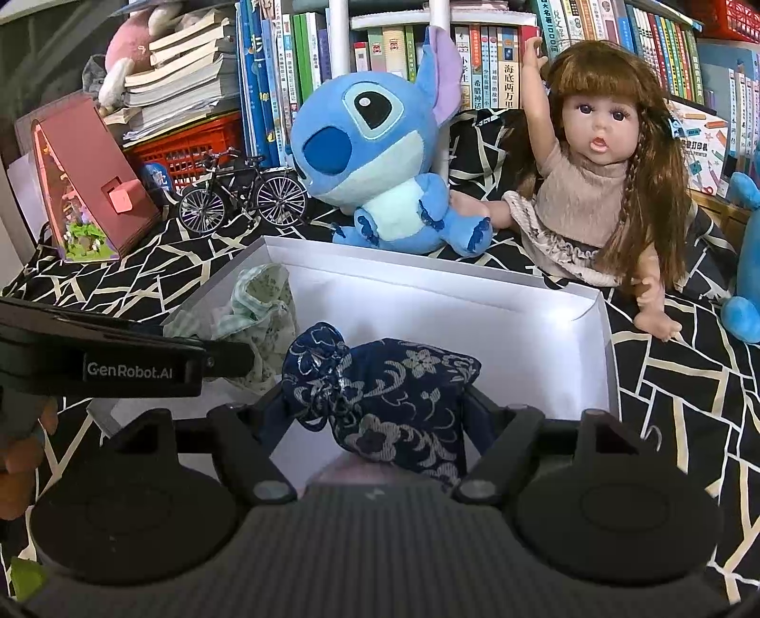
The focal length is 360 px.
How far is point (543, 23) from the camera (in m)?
0.256
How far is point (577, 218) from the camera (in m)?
0.270
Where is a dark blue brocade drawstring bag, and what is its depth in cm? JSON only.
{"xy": [389, 398], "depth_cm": 13.7}
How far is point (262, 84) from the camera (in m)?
0.356
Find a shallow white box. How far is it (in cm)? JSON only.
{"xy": [542, 344], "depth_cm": 23.3}
